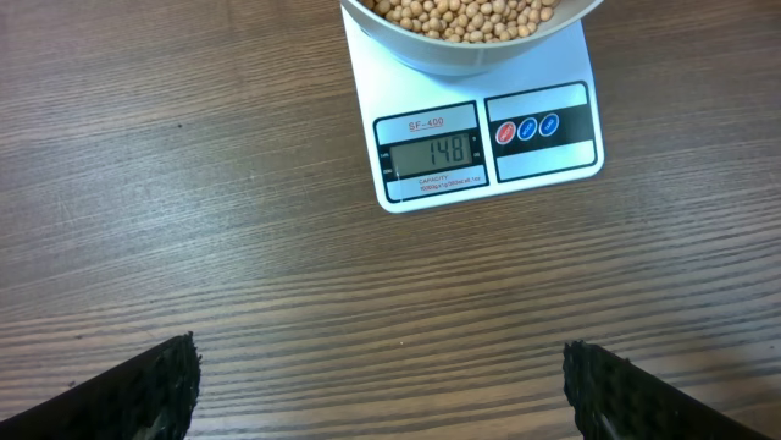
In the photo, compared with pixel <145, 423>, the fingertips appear higher.
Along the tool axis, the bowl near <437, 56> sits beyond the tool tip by 13.6 cm.
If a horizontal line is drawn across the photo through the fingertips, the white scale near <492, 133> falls above it.
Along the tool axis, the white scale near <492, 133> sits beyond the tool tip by 18.5 cm.
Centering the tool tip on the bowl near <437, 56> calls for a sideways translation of 2.3 cm to the right.
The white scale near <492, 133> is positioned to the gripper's right.
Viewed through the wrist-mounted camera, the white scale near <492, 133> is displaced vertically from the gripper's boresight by 1.0 cm up.
